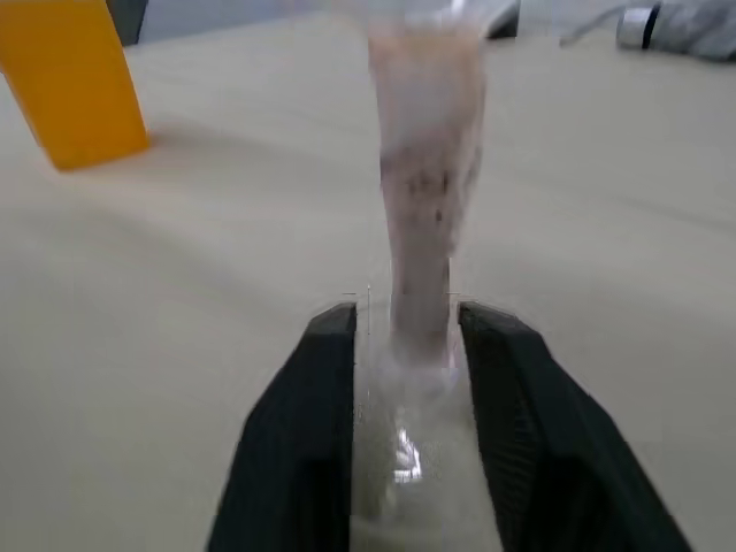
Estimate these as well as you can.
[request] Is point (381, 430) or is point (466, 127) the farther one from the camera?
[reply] point (381, 430)
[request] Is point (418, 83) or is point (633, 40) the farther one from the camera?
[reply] point (633, 40)
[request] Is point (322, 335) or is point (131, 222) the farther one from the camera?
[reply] point (131, 222)
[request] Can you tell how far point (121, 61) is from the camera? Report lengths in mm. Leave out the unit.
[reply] 249
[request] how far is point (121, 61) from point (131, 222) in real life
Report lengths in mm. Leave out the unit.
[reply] 113
